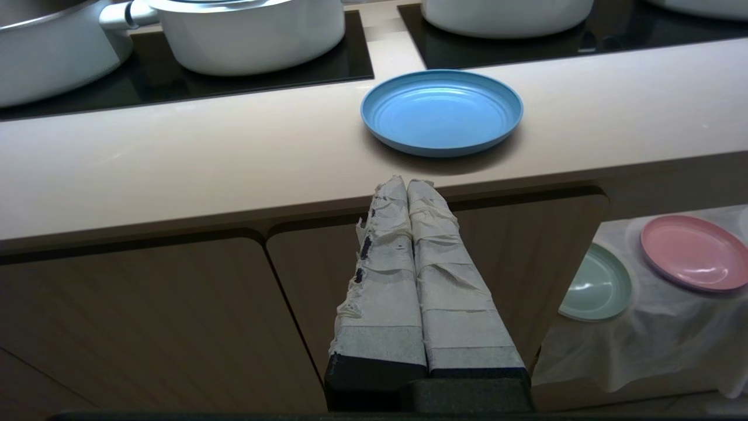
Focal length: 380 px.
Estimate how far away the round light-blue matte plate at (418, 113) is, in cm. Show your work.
Physical size ≈ 19.5 cm
Opposite edges: (361, 113), (522, 113)
Apparent size = 522 - 361 = 161 px
Distance from the camera = focal length · physical size / apparent size = 380 · 19.5 / 161 = 46.0 cm
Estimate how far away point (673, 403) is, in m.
1.039
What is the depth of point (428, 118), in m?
0.490
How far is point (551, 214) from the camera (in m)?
0.443
